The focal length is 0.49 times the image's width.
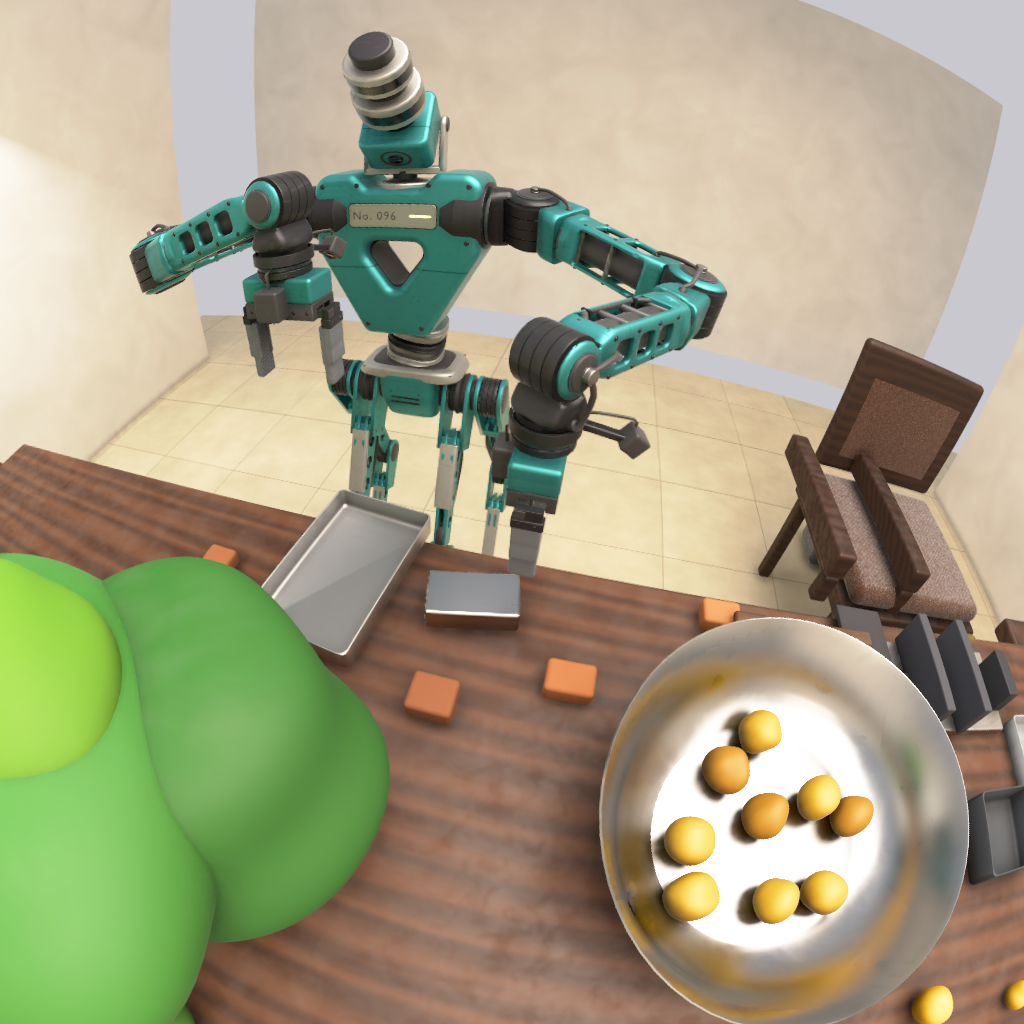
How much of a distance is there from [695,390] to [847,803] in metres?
2.66

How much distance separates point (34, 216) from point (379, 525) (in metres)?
2.28

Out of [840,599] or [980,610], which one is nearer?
[840,599]

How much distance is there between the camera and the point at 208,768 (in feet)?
0.81

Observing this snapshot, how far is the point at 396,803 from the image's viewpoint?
456 mm

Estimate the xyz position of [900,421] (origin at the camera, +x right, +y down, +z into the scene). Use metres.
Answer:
(1.223, -0.285, 1.230)

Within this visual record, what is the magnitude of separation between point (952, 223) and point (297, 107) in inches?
181.77

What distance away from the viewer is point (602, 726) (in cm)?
54.1

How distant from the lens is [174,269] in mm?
488

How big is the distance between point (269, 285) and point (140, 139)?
2555 mm

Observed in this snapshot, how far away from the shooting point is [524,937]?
1.184 ft

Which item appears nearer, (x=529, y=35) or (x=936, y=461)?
(x=936, y=461)

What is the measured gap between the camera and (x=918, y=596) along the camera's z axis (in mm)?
1028

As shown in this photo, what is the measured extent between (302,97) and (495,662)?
152.18 inches

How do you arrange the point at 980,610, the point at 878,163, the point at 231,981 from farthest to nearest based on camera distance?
the point at 878,163 → the point at 980,610 → the point at 231,981

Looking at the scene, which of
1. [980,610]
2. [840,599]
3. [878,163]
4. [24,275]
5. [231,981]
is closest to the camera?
[231,981]

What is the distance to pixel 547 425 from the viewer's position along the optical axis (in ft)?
1.39

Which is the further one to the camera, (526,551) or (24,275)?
(24,275)

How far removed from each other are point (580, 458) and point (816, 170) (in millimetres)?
2483

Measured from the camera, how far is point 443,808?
0.46 meters

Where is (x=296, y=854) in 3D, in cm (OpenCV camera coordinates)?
(-15.3, 24.4, 27.6)

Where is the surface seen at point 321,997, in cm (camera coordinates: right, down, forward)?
(-18.0, 45.8, 28.8)

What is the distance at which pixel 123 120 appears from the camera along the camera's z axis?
1370 mm
